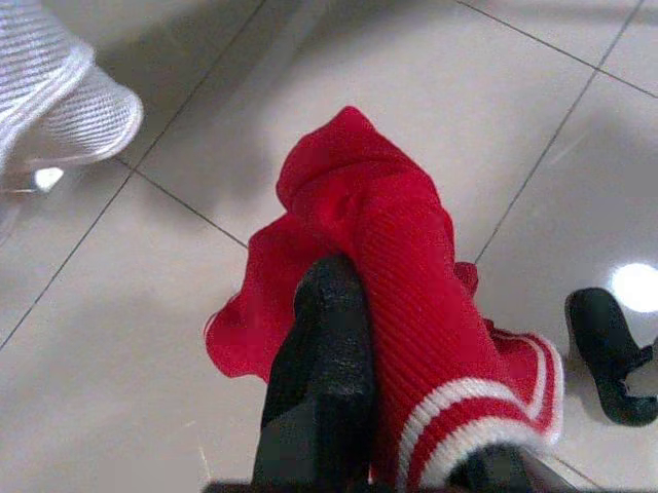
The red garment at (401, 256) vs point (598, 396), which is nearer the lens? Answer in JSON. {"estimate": "red garment at (401, 256)"}
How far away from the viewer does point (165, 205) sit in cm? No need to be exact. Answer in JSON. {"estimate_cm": 73}
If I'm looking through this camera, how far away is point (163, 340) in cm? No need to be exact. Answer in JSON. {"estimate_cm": 69}
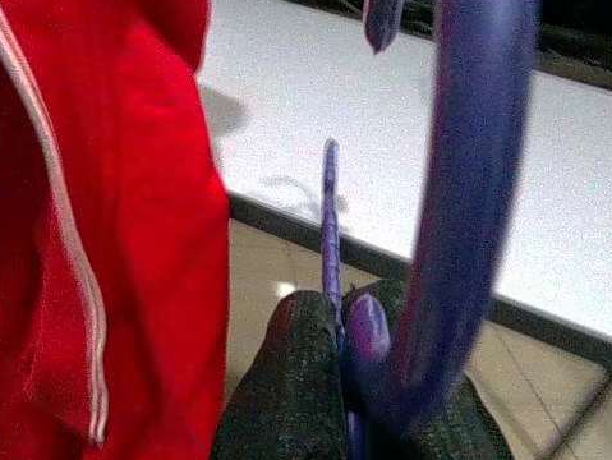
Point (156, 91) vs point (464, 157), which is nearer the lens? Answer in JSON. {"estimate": "point (464, 157)"}
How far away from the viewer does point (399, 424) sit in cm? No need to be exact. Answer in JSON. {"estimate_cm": 6}
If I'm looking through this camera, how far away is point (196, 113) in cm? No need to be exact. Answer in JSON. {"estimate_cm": 28}
